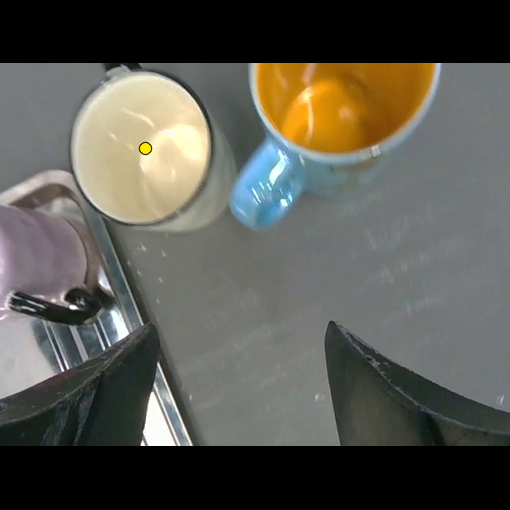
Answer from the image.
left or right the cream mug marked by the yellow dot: left
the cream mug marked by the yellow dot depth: 0.300 m
